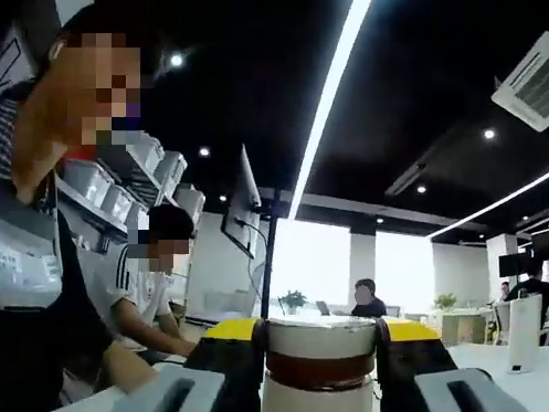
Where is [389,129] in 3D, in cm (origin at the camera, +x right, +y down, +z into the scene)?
(133.6, -93.6, 244.7)

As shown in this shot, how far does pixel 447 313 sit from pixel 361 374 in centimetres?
387.1

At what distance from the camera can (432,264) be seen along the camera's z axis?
4.346 meters

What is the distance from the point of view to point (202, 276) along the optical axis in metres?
4.011

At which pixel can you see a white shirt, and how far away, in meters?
(145, 288), 0.826 meters

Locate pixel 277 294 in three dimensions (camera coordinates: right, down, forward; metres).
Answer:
(0.023, 1.571, 3.976)

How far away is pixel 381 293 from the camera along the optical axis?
4.107m

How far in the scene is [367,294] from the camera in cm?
221.6

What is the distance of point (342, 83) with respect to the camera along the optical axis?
2062 mm

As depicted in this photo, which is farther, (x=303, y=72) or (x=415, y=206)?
(x=415, y=206)

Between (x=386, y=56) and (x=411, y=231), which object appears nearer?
(x=386, y=56)

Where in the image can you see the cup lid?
(319, 352)

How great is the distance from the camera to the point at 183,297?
3137mm

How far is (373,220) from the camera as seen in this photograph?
15.267 feet

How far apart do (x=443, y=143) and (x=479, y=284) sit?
417.0cm

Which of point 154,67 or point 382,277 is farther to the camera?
point 382,277

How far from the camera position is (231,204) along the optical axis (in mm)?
798

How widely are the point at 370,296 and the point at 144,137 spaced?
2.741m

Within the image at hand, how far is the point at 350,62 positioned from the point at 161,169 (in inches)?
85.18
